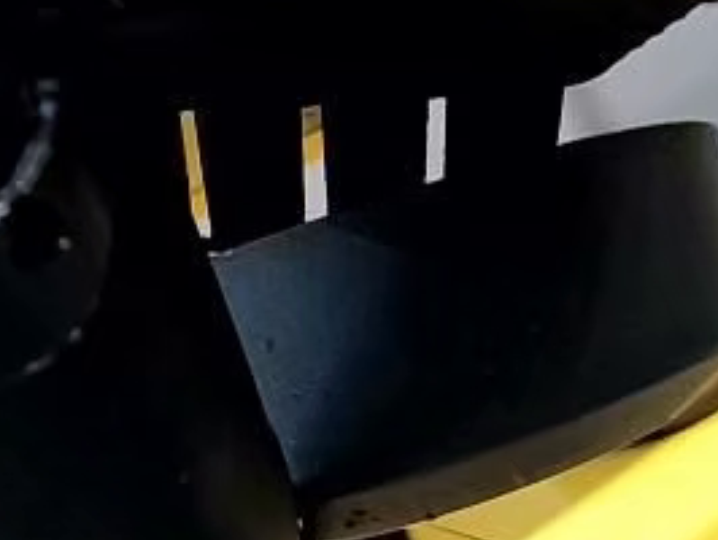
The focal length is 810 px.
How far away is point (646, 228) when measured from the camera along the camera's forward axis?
0.272 ft

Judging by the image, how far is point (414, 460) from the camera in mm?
74

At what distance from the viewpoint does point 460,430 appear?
75 millimetres

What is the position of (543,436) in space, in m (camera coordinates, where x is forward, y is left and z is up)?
(0.076, -0.017, -0.016)

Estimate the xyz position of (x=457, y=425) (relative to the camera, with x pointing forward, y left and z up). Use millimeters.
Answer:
(75, -9, -14)

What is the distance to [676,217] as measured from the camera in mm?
85

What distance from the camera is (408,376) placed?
7.6cm

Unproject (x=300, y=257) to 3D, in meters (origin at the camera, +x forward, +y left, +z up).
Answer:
(0.078, 0.006, 0.001)

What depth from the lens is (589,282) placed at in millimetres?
80

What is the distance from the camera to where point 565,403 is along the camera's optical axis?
76 millimetres

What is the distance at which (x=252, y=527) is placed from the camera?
0.063 m

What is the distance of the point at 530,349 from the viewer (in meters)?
0.077
